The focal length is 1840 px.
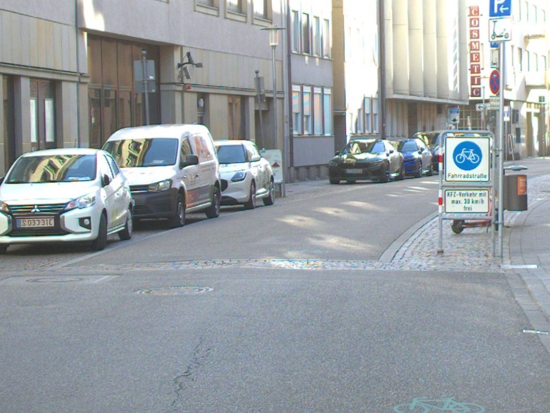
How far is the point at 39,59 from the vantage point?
115 feet

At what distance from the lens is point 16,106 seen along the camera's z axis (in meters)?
33.6

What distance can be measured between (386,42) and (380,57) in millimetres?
1497

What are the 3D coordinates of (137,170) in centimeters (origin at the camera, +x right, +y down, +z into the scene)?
(-218, -57, 2911)

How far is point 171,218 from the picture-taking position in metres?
32.3

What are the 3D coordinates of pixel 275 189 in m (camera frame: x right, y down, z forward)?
(0.01, -0.36, 39.59)

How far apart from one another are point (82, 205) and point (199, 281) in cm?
707

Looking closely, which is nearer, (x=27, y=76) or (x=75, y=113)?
(x=27, y=76)

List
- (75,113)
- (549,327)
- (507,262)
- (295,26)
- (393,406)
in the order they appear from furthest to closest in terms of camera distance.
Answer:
(295,26) → (75,113) → (507,262) → (549,327) → (393,406)

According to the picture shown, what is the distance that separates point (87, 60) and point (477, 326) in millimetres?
24708

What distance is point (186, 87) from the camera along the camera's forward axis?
154 ft

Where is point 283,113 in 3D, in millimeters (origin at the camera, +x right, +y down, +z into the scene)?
(252, -2891, 57333)

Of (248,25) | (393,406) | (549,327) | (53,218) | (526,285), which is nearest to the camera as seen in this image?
(393,406)

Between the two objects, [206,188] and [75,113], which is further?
[75,113]

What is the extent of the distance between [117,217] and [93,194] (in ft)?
1.73

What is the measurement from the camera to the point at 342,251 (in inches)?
965

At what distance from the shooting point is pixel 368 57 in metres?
69.3

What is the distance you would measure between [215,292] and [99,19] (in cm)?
2192

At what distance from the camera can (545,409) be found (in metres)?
10.3

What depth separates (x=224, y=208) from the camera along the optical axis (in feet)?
115

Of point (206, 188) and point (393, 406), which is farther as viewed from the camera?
point (206, 188)

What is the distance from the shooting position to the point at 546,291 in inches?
726

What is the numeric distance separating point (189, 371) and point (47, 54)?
79.7 ft
